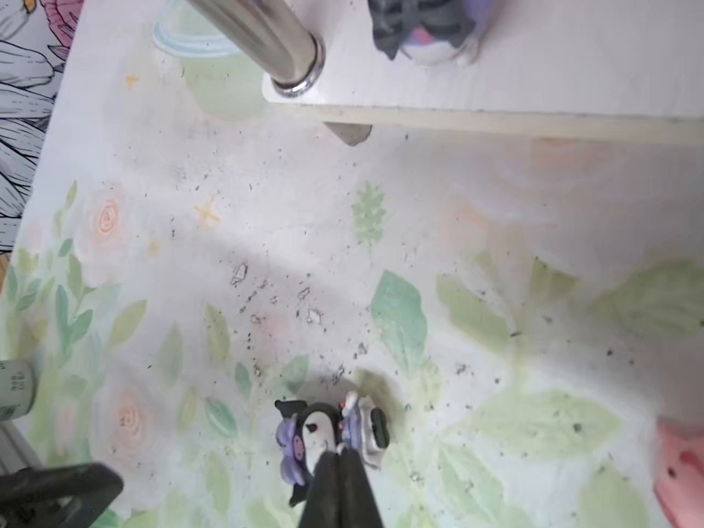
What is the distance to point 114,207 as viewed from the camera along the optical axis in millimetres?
344

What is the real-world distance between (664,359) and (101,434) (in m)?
0.395

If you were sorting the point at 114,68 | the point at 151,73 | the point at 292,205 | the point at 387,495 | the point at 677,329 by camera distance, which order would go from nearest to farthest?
the point at 677,329
the point at 387,495
the point at 292,205
the point at 151,73
the point at 114,68

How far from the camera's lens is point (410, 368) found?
19.9 cm

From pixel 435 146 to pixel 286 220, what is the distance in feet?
0.349

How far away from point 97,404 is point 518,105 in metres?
0.384

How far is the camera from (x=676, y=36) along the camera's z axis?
11.0 centimetres

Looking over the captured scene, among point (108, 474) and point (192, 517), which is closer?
point (108, 474)

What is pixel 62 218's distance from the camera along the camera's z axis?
386 millimetres

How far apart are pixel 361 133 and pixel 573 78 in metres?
0.122

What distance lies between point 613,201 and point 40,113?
2.009 feet

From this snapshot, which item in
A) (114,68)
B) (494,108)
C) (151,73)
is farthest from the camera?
(114,68)

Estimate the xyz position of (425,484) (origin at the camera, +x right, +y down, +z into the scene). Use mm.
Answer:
(37, 106, 189)

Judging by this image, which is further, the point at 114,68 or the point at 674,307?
the point at 114,68

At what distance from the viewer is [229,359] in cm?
25.7

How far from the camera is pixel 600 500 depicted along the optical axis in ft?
0.517

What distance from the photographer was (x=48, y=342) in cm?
37.1

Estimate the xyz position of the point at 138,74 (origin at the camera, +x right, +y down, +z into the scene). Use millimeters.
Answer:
(-212, -176, 353)

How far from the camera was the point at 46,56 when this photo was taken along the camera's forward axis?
1.461 feet

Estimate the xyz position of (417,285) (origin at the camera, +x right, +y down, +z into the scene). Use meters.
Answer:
(0.036, 0.011, 0.203)

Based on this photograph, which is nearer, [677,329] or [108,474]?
[108,474]

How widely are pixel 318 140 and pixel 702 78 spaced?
18.6 centimetres

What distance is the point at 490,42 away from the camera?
134mm
